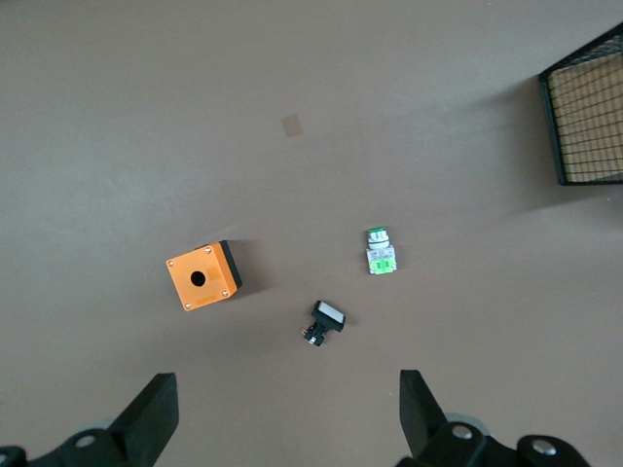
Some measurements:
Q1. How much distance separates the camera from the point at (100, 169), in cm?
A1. 57.3

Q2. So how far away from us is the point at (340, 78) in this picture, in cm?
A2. 52.7

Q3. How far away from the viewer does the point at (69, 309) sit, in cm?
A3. 60.8

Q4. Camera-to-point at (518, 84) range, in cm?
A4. 50.9

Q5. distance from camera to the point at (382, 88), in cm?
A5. 52.4

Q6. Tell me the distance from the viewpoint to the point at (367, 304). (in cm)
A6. 56.6

